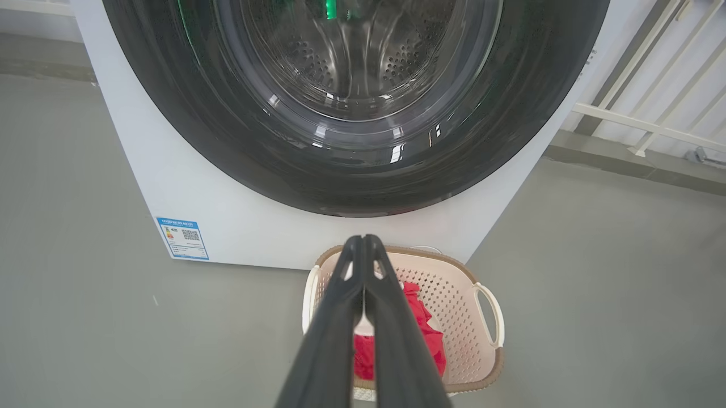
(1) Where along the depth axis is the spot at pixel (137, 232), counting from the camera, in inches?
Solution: 23.6 in, roughly.
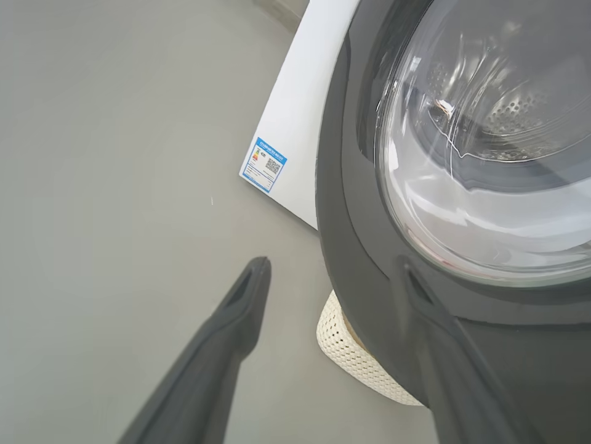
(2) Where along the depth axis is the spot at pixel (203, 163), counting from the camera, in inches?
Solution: 27.3 in, roughly.
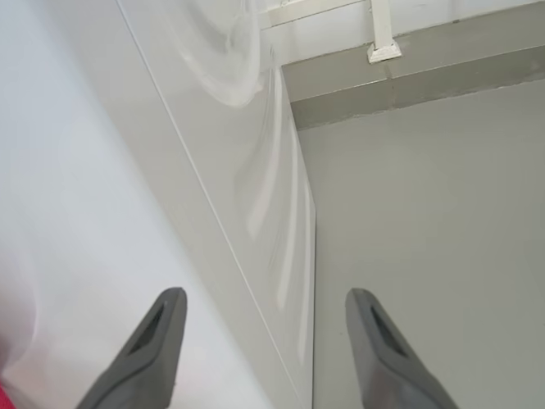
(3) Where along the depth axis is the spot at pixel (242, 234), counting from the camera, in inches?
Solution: 11.8 in, roughly.
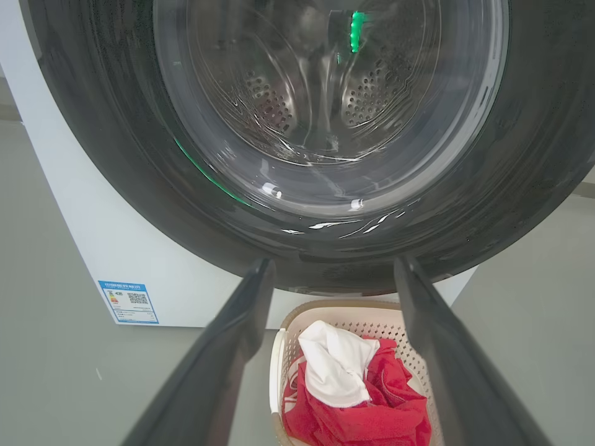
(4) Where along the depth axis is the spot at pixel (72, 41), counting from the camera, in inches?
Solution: 10.5 in, roughly.
